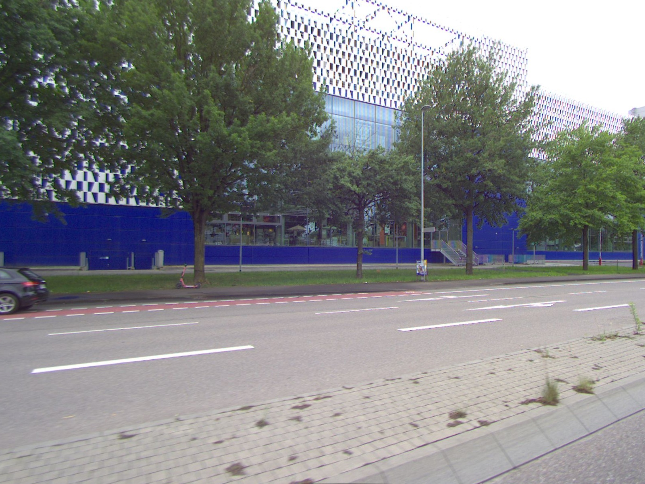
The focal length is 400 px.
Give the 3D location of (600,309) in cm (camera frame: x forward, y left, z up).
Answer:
(1034, -758, -175)

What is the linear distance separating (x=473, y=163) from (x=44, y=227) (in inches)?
1237

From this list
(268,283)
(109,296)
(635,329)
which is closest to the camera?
(635,329)

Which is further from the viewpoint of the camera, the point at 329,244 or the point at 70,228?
the point at 329,244

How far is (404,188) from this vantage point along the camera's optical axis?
24379mm

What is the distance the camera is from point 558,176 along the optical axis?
118ft

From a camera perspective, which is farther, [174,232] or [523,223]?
[523,223]

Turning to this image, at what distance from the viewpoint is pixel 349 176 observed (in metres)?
22.9

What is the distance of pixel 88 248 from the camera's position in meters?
31.9

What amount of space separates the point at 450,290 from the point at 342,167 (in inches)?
399

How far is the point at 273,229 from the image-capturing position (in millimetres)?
50549

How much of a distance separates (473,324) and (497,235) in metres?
48.3

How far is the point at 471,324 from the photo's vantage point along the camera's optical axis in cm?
834

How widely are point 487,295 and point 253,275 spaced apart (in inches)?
606

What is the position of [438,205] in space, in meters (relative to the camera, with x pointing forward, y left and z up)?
(31.56, -9.38, 2.83)

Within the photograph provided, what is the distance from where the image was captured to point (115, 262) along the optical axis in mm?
32634

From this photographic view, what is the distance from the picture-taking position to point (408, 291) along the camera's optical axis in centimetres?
1709

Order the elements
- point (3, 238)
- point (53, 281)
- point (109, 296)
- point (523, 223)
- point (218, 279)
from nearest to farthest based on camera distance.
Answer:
1. point (53, 281)
2. point (109, 296)
3. point (218, 279)
4. point (3, 238)
5. point (523, 223)

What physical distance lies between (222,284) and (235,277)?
4396 mm

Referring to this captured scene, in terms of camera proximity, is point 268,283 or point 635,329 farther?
point 268,283

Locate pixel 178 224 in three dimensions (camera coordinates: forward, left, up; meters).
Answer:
(34.66, 12.22, 1.41)

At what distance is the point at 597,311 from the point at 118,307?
1372 cm

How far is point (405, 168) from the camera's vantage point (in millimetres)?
27797
